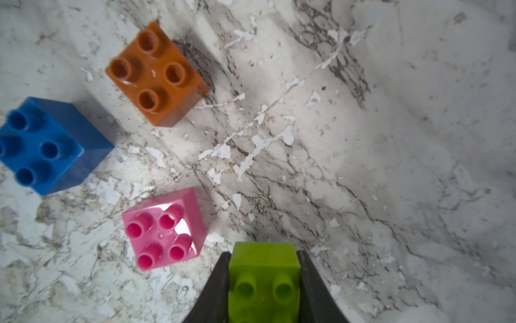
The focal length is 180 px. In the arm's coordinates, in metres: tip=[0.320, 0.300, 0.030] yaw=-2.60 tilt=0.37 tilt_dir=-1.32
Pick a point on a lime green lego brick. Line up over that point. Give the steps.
Lime green lego brick: at (263, 268)
Where the gripper would land: (260, 264)
Offset right in the picture ≈ -0.001 m
Offset up in the picture ≈ 0.011 m (measured in the arm's xy plane; from this camera angle, the point appears below the landing spot)
Picture right, in the arm's axes = (cos(yaw), sin(yaw)) = (cos(-2.60), sin(-2.60)) = (-0.857, -0.516)
Picture up, in the arm's axes = (-sin(yaw), cos(yaw)) = (0.516, -0.857)
Move = offset right · picture right + offset up · picture up = -0.001 · (-0.857, -0.516) + 0.011 · (0.516, -0.857) = (0.007, -0.009) m
Goal = tip + move = (0.320, 0.300) + (0.007, -0.009) = (0.327, 0.291) m
Distance to move = √(0.007² + (-0.009)²) = 0.011 m
Lined up before moving (within 0.02 m)? 0.011 < 0.02, so yes
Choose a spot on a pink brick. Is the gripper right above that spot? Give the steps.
Pink brick: at (164, 227)
Where the gripper would land: (260, 264)
Offset right in the picture ≈ -0.047 m
Offset up in the picture ≈ 0.020 m
Picture right, in the arm's axes = (cos(yaw), sin(yaw)) = (cos(-2.60), sin(-2.60)) = (-0.857, -0.516)
Picture up, in the arm's axes = (-sin(yaw), cos(yaw)) = (0.516, -0.857)
Move = offset right · picture right + offset up · picture up = -0.047 · (-0.857, -0.516) + 0.020 · (0.516, -0.857) = (0.051, 0.007) m
Goal = tip + move = (0.320, 0.300) + (0.051, 0.007) = (0.371, 0.307) m
Distance to move = √(0.051² + 0.007²) = 0.051 m
Lined up (within 0.02 m)? 0.051 ≥ 0.02, so no
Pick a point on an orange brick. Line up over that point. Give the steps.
Orange brick: at (156, 74)
Where the gripper would land: (260, 264)
Offset right in the picture ≈ -0.049 m
Offset up in the picture ≈ 0.088 m
Picture right, in the arm's axes = (cos(yaw), sin(yaw)) = (cos(-2.60), sin(-2.60)) = (-0.857, -0.516)
Picture up, in the arm's axes = (-sin(yaw), cos(yaw)) = (0.516, -0.857)
Move = offset right · picture right + offset up · picture up = -0.049 · (-0.857, -0.516) + 0.088 · (0.516, -0.857) = (0.087, -0.050) m
Goal = tip + move = (0.320, 0.300) + (0.087, -0.050) = (0.407, 0.250) m
Distance to move = √(0.087² + (-0.050)²) = 0.100 m
Lined up before moving (within 0.02 m)? 0.100 ≥ 0.02, so no
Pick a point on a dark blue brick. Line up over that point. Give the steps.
Dark blue brick: at (47, 145)
Where the gripper would land: (260, 264)
Offset right in the picture ≈ -0.096 m
Offset up in the picture ≈ 0.058 m
Picture right, in the arm's axes = (cos(yaw), sin(yaw)) = (cos(-2.60), sin(-2.60)) = (-0.857, -0.516)
Picture up, in the arm's axes = (-sin(yaw), cos(yaw)) = (0.516, -0.857)
Move = offset right · picture right + offset up · picture up = -0.096 · (-0.857, -0.516) + 0.058 · (0.516, -0.857) = (0.112, 0.000) m
Goal = tip + move = (0.320, 0.300) + (0.112, 0.000) = (0.432, 0.300) m
Distance to move = √(0.112² + 0.000²) = 0.112 m
Lined up before moving (within 0.02 m)? 0.112 ≥ 0.02, so no
